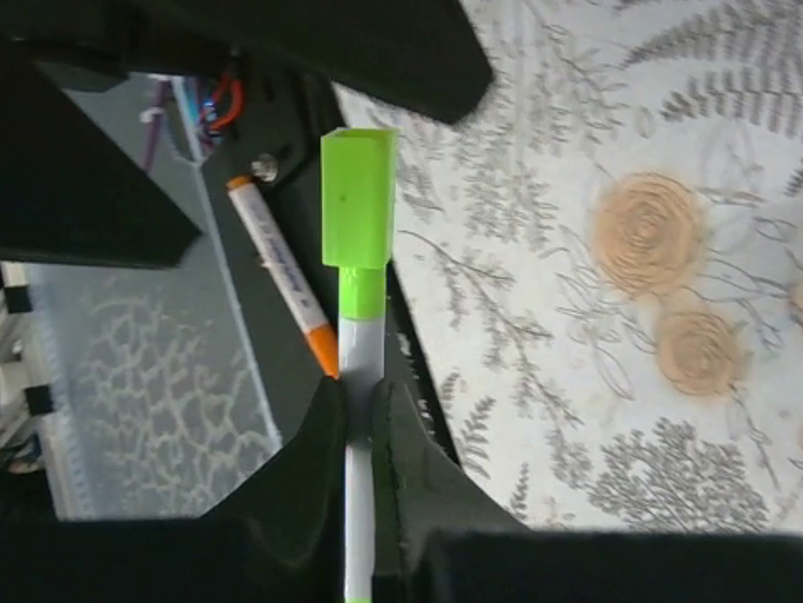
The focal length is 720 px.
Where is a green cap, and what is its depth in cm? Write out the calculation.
Position in the image: (356, 149)
Endpoints: (358, 129), (358, 318)
Size in pixels = 318 - 129 = 189 px
Real size ≈ 3.5 cm
Distance from the camera = focal length * real size / size in pixels = 720 * 3.5 / 189 = 13.3 cm
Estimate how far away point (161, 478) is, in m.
0.534
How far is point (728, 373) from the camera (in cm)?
21.9
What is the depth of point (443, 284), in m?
0.303
